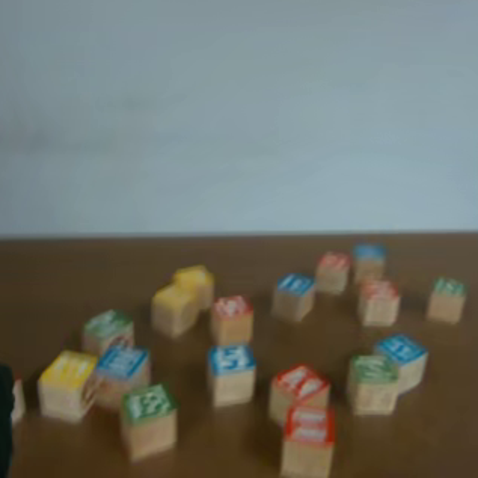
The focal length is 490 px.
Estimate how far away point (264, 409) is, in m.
0.37
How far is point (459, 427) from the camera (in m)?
0.36
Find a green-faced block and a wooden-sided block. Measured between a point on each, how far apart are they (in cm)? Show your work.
Green-faced block: pixel (148, 401), depth ≈ 32.9 cm
Wooden-sided block: pixel (308, 430), depth ≈ 31.2 cm
Offset in the image plane ≈ 10.6 cm
Depth offset = 32.9 - 31.2 = 1.7 cm
Total distance = √(offset in the image plane² + depth offset²) = √(10.6² + 1.7²) = 10.7 cm
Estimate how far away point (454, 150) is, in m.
0.66
